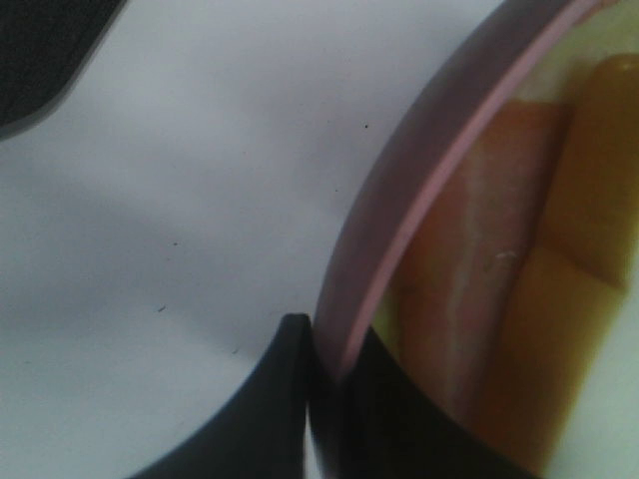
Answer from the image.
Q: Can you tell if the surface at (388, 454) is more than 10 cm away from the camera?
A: no
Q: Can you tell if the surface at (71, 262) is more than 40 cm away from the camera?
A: no
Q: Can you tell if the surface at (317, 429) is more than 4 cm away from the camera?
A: yes
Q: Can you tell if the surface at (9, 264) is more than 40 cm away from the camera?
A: no
